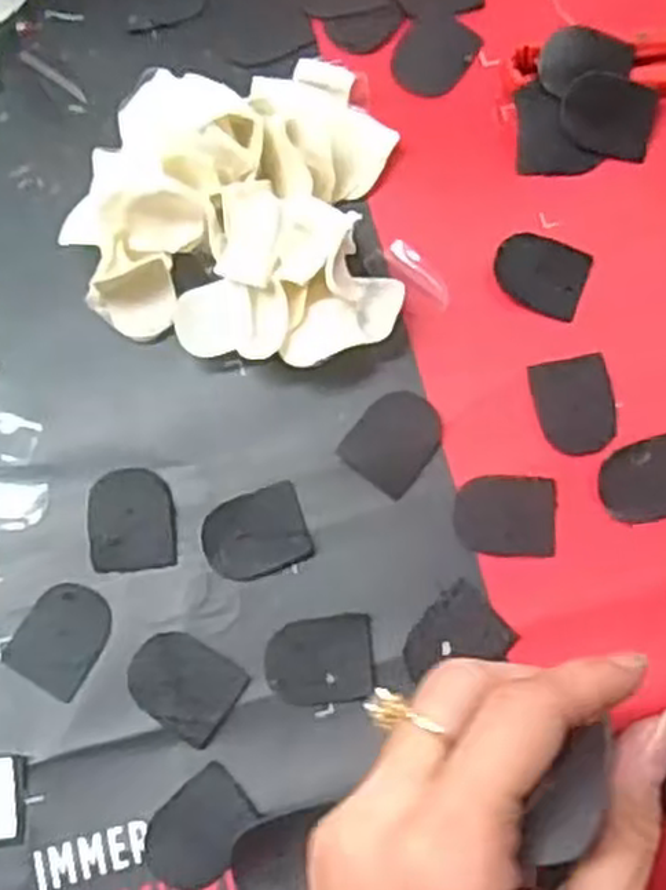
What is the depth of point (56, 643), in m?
0.310
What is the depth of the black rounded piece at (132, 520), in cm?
32.1
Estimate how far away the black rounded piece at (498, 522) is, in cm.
32.4
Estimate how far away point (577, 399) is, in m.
0.331
